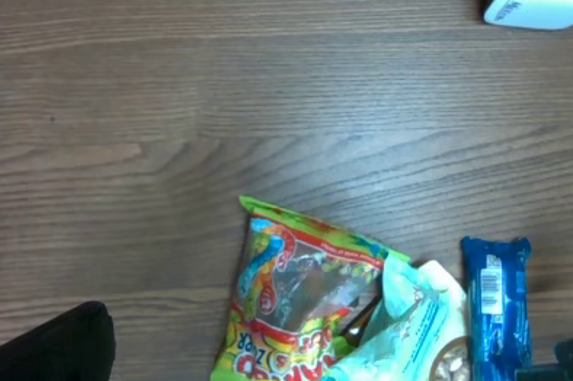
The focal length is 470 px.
Prompt: Depth estimate for the blue packet seen at (493, 258), please.
Response: about 398 millimeters

Prompt: What's the left-right separation from the fingertips to the blue packet seen at (493, 258)?
Response: 116 millimeters to the right

